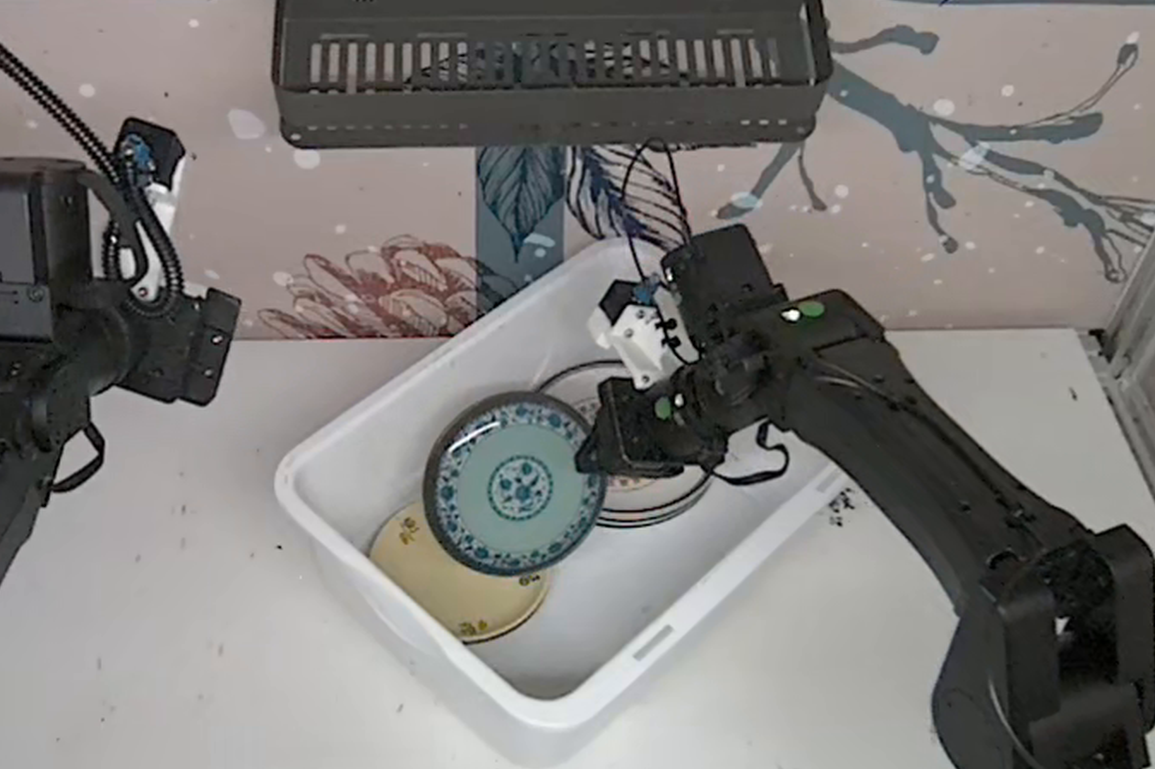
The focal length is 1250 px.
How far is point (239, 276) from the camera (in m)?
1.23
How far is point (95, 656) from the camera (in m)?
1.02
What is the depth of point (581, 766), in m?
0.95
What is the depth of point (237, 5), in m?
1.00
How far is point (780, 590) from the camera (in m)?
1.06
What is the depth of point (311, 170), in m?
1.13
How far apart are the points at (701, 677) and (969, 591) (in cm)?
42.0
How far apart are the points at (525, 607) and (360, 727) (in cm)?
16.2
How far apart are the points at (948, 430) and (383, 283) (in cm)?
66.9
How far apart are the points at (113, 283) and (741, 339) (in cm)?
36.6
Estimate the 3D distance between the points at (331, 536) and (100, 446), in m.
0.26
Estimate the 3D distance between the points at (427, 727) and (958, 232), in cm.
68.9
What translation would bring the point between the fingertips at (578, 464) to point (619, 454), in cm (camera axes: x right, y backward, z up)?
1.9, 11.2, 0.8
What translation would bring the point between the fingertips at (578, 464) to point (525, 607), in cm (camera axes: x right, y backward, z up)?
-4.0, -3.6, -11.6
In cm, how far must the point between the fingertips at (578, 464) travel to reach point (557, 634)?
14.3
